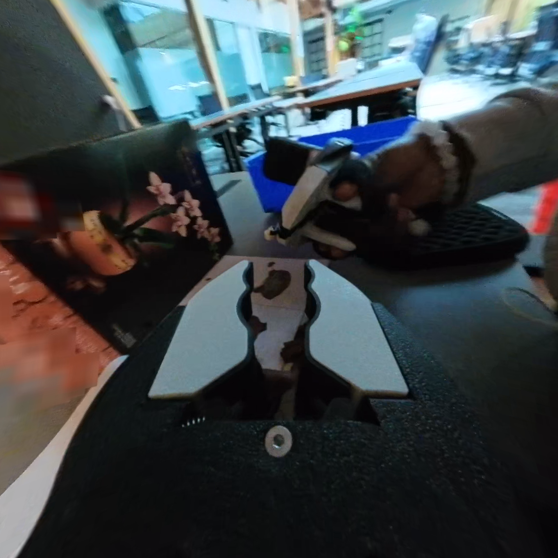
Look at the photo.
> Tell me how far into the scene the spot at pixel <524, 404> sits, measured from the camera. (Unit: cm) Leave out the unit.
15.7
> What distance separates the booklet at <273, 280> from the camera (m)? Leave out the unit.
0.313
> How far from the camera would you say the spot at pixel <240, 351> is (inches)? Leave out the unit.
2.9
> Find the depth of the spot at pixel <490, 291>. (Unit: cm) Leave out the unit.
23.3
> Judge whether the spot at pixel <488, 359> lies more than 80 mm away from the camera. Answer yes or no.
Yes.
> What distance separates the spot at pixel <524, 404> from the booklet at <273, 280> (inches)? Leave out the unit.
9.7
